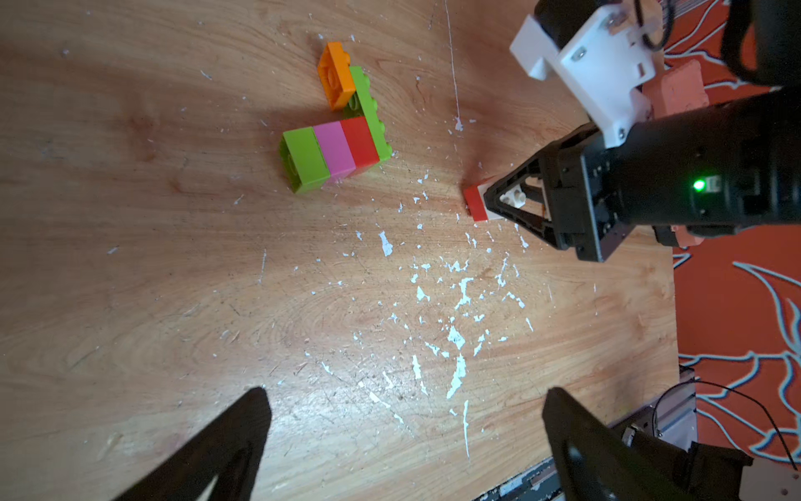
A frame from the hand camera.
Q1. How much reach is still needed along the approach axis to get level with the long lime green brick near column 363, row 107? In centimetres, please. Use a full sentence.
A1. The approach-axis offset between the TCP and the long lime green brick near column 363, row 107 is 15.6 cm.

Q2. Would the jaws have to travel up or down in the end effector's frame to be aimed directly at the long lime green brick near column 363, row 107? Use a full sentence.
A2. In the tool frame, pointing straight at the long lime green brick near column 363, row 107 requires the gripper to move up.

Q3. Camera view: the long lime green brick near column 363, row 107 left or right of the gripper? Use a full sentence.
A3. With respect to the fingers, the long lime green brick near column 363, row 107 is located on the left.

